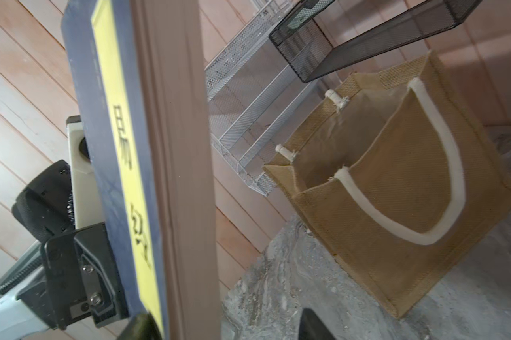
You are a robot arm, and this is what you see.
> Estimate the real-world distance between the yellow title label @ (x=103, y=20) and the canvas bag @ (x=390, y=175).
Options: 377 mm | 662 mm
377 mm
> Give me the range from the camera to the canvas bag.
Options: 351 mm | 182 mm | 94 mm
351 mm
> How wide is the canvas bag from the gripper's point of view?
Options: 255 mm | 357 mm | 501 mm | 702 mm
255 mm
